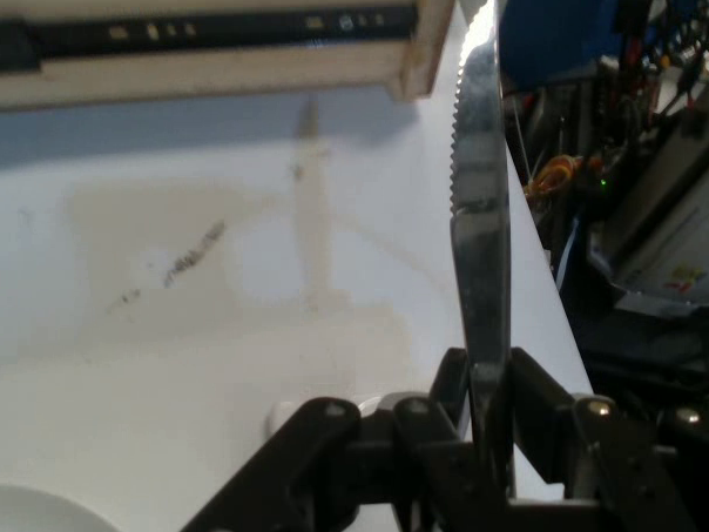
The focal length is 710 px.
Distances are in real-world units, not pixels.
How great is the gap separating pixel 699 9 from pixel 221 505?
2.509 feet

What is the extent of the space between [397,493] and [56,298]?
0.266 metres

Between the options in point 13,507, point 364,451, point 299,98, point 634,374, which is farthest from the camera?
point 634,374

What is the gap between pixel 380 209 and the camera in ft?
1.302

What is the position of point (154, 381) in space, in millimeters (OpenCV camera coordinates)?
(-94, 54, 337)

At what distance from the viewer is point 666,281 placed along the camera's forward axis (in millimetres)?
705

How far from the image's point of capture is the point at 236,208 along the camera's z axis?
389 millimetres

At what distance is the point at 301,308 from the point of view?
0.363 m

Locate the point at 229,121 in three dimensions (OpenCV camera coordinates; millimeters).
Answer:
(-73, -84, 415)

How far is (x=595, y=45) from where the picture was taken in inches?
42.16

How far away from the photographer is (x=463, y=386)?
0.547ft

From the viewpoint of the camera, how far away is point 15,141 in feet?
1.297

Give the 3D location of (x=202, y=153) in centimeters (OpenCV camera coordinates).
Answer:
(-8.6, -6.4, 40.4)

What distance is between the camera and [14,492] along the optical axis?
11.22 inches

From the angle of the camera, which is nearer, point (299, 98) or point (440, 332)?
point (440, 332)

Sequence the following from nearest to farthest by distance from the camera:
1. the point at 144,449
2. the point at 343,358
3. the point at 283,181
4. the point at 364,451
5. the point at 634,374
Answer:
1. the point at 364,451
2. the point at 144,449
3. the point at 343,358
4. the point at 283,181
5. the point at 634,374

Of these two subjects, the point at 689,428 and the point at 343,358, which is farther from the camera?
the point at 343,358

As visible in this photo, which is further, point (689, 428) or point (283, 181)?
point (283, 181)

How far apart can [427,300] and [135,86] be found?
0.192 meters

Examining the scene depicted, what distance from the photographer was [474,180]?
7.20 inches

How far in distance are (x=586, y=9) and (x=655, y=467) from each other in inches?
40.10

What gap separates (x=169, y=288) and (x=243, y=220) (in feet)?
0.180

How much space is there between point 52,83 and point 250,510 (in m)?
0.321
